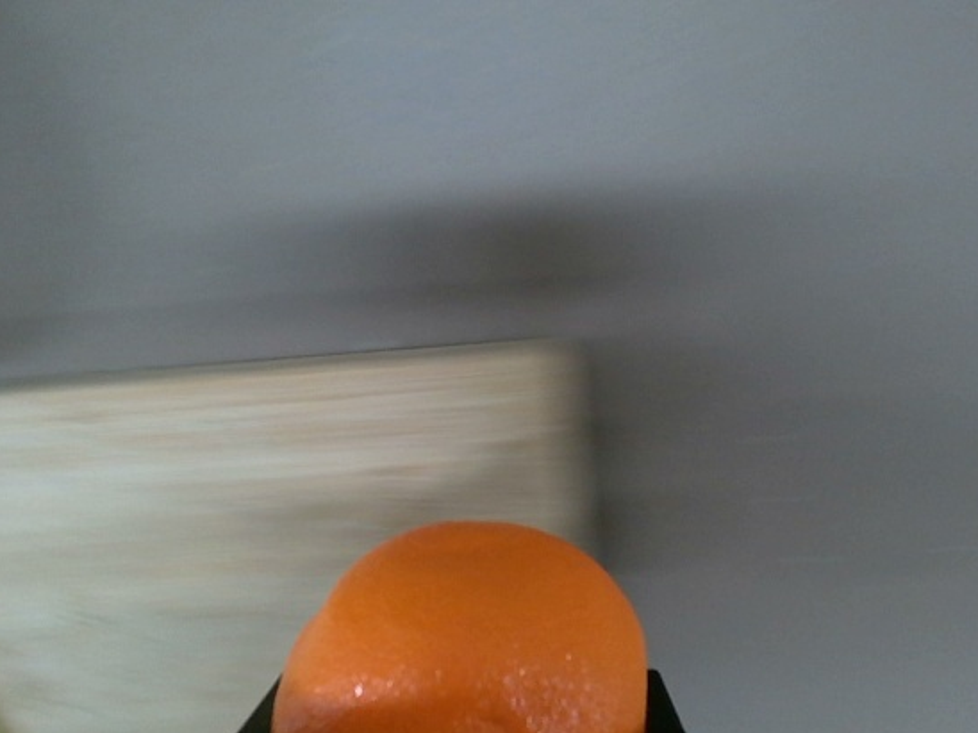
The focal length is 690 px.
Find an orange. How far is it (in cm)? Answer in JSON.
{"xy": [463, 696], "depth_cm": 11.1}
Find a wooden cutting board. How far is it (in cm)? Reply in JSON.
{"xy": [145, 530], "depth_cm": 23.6}
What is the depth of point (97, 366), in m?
0.23
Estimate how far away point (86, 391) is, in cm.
21.8
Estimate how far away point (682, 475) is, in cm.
24.2
